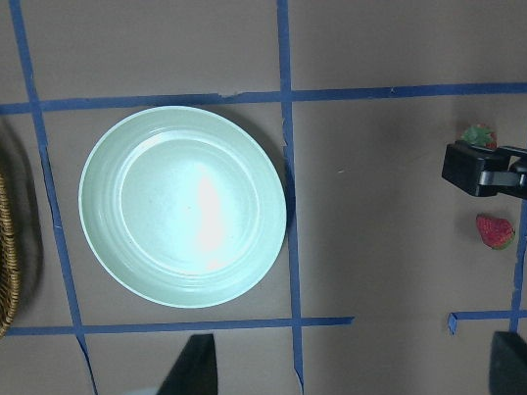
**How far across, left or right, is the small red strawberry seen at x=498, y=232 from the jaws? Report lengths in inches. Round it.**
6 in right.

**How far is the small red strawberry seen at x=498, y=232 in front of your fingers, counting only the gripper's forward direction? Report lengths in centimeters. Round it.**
~30 cm.

